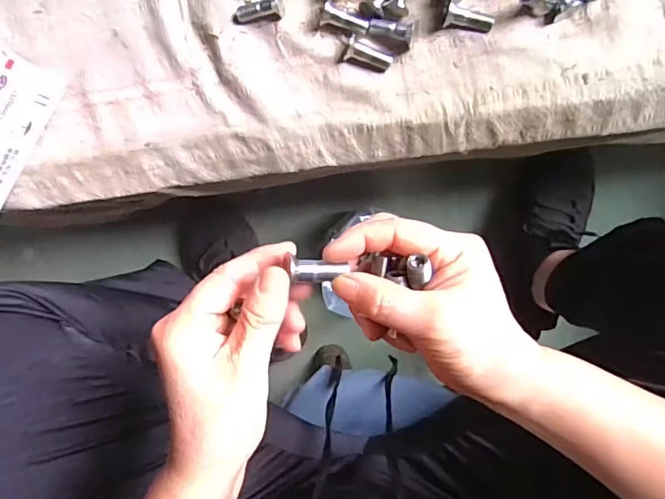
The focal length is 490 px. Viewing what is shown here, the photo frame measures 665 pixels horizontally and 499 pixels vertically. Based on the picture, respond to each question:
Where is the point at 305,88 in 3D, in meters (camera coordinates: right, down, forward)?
(-0.021, -0.124, 0.371)

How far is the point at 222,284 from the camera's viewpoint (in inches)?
10.01

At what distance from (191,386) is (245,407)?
0.029 m

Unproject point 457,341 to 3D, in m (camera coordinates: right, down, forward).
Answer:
(0.059, 0.044, 0.238)

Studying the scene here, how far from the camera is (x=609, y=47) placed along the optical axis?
1.142 feet

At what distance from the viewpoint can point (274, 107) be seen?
1.213 ft

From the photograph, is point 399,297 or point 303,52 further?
point 303,52

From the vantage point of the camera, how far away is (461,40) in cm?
35.3

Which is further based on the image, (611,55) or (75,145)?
(75,145)

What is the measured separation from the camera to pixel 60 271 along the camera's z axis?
743 millimetres

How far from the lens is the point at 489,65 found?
354mm

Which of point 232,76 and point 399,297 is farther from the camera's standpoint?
point 232,76

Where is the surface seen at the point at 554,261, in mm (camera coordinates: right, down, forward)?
(237, 12, 533)

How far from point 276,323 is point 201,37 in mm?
257

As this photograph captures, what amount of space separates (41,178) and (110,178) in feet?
0.198

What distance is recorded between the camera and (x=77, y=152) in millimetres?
392

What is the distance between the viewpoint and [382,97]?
36.3 centimetres

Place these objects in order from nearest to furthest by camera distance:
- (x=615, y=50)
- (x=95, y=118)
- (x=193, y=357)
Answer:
(x=193, y=357), (x=615, y=50), (x=95, y=118)

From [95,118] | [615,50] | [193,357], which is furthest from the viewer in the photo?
[95,118]

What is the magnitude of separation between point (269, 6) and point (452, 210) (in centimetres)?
44.8

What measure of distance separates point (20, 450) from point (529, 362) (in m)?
0.348

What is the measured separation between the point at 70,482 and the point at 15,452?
4.6 centimetres

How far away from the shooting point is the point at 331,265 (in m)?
0.260
